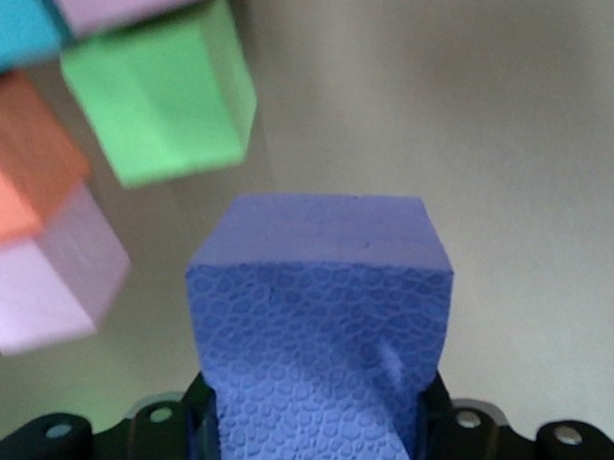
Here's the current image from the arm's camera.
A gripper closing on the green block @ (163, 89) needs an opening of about 8 cm.
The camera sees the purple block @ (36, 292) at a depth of 27 cm.
